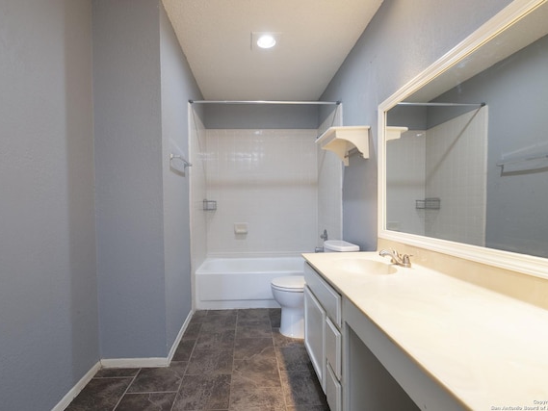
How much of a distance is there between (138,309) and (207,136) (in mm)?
2384

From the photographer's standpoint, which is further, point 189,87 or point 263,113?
point 263,113

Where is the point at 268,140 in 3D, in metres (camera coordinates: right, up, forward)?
(-0.09, 0.92, 3.41)

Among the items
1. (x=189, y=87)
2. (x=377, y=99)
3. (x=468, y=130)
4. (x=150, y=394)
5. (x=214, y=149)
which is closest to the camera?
(x=468, y=130)

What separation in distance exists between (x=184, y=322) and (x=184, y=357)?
1.32 ft

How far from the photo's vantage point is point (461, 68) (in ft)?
3.64

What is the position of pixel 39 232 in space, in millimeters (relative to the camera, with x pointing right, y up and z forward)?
(-1134, -129, 1125)

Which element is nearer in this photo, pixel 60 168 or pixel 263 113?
pixel 60 168

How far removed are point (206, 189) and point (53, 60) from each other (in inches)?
84.5

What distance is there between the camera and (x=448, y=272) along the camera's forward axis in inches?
45.9

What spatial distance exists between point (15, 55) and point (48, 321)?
126 centimetres

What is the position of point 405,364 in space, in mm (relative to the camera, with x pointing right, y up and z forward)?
(338, -410, 640)

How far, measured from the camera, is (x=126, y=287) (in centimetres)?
160

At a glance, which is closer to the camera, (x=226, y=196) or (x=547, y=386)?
(x=547, y=386)

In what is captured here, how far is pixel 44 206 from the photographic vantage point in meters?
1.16

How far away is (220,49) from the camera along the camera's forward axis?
2.12 metres

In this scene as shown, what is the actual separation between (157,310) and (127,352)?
0.36 metres

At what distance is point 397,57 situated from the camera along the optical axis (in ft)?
5.00

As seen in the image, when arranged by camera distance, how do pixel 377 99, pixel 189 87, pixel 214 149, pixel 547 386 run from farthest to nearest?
pixel 214 149 → pixel 189 87 → pixel 377 99 → pixel 547 386

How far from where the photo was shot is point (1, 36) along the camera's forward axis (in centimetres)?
95

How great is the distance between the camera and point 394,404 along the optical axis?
1.09 m

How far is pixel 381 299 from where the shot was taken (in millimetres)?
909

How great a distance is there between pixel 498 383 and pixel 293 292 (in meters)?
1.59
